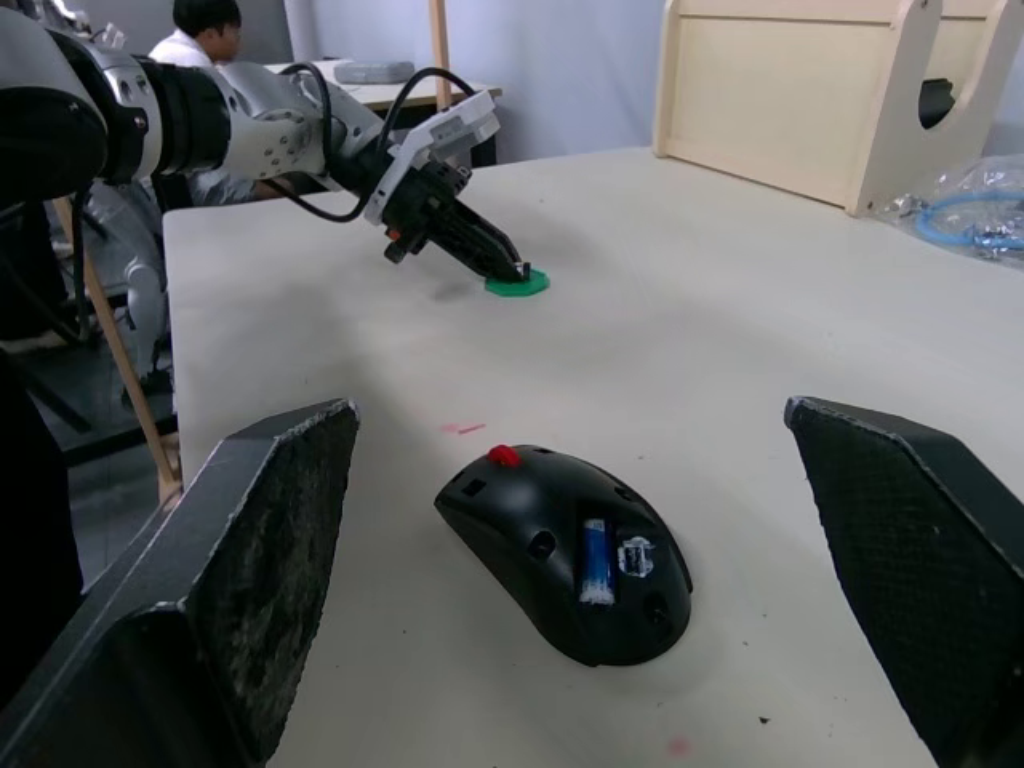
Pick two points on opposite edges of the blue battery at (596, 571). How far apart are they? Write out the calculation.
Actual size ≈ 3.0 cm
Edges: (596, 519), (596, 604)
Size in pixels = 604 - 519 = 85 px
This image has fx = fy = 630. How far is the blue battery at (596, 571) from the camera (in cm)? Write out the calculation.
Distance from the camera = focal length * actual size / size in pixels = 630 * 3.0 / 85 = 22.2 cm
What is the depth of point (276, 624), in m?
0.069
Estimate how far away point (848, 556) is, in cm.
8.5
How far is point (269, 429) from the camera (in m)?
0.079
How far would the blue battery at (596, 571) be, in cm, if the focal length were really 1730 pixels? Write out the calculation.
Distance from the camera = focal length * actual size / size in pixels = 1730 * 3.0 / 85 = 61.1 cm
